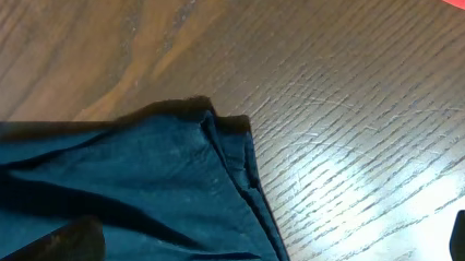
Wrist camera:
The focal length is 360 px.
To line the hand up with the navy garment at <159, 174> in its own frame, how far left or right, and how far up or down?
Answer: Left by 0.072 m; down by 0.056 m.
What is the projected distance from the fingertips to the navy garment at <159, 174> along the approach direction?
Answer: 0.113 m.
